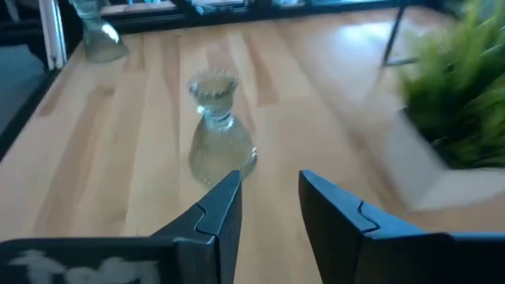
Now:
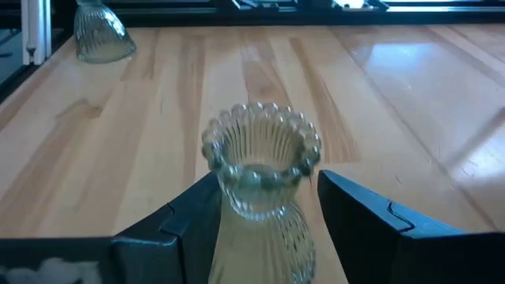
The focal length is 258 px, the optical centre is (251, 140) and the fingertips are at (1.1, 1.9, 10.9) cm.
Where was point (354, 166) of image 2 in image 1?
[274, 107]
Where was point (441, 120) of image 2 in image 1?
[342, 81]
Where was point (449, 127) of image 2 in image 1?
[346, 85]
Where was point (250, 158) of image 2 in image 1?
[209, 89]
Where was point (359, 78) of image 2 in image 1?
[289, 57]
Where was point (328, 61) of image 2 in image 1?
[269, 46]
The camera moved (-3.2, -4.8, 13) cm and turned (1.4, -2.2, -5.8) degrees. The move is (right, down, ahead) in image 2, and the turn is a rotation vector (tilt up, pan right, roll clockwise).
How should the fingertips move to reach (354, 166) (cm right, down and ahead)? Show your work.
Same point in image 1: (274, 107)
Lens distortion: small
With the camera's turn undone = (274, 107) rotated by (-1.4, 2.2, 5.8) degrees = (287, 116)
Shift in x = 287 - 354 = -67 px
Pixels from centre = 287 - 251 = 36 px
Depth = (focal length * move right - pixels from centre * move ahead) / shift = (258 * (-3.2) - 36 * 13) / (-67) = (-825.6 - 468) / (-67) = -1293.6 / (-67) = 19.3 cm
Right of the camera = (x - centre x) * depth / focal length = (354 - 251) * 19.3 / 258 = 7.7 cm
Down from the camera = (y - centre y) * depth / focal length = (166 - 140) * 19.3 / 258 = 1.9 cm
From the fingertips = (right, down, depth) - fingertips = (7.7, 1.9, 19.3) - (1.1, 1.9, 10.9) = (6.6, 0.0, 8.4) cm
Would the fingertips close on that exact spot? no
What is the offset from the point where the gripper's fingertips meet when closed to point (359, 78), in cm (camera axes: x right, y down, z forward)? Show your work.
Same point in image 1: (289, 57)
Lens distortion: small
With the camera's turn undone = (289, 57) rotated by (-1.4, 2.2, 5.8) degrees = (307, 68)
Shift in x = 307 - 359 = -52 px
Pixels from centre = 307 - 251 = 56 px
Depth = (focal length * move right - pixels from centre * move ahead) / shift = (258 * (-3.2) - 56 * 13) / (-52) = (-825.6 - 728) / (-52) = -1553.6 / (-52) = 29.9 cm
Right of the camera = (x - centre x) * depth / focal length = (359 - 251) * 29.9 / 258 = 12.5 cm
Down from the camera = (y - centre y) * depth / focal length = (78 - 140) * 29.9 / 258 = -7.2 cm
From the fingertips = (right, down, depth) - fingertips = (12.5, -7.2, 29.9) - (1.1, 1.9, 10.9) = (11.4, -9.1, 19.0) cm
Would the fingertips close on that exact spot? no
